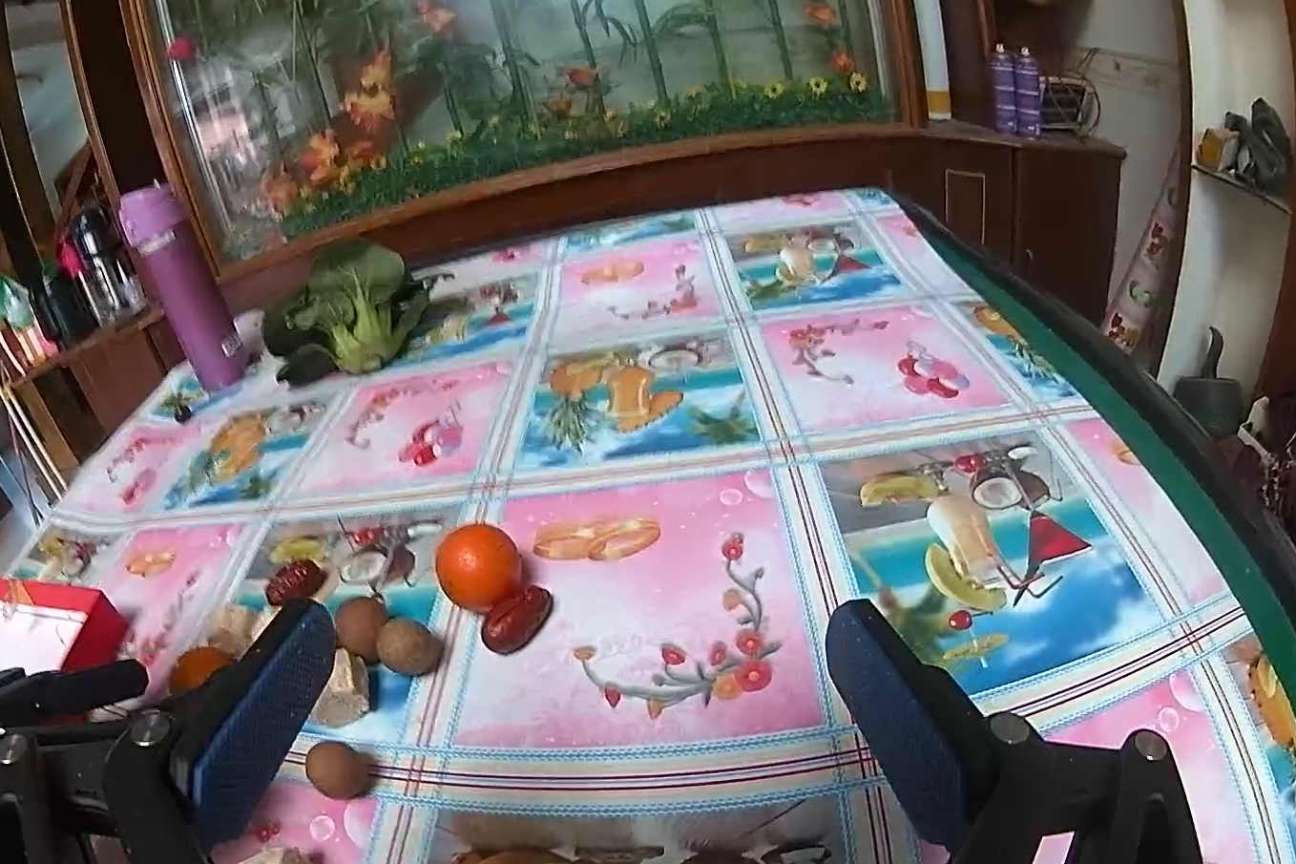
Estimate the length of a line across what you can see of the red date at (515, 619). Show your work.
Actual span ≈ 3.1 cm
Opposite edges: (487, 648), (545, 590)
Span in pixels = sqrt((545 - 487)^2 + (648 - 590)^2) = 82 px
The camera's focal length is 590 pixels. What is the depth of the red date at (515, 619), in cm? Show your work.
Depth = focal length * actual span / span in pixels = 590 * 3.1 / 82 = 22.3 cm
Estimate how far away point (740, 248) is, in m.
0.470
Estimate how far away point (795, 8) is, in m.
1.035
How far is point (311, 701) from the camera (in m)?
0.094
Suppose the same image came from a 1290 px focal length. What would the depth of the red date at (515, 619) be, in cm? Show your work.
Depth = focal length * actual span / span in pixels = 1290 * 3.1 / 82 = 48.8 cm
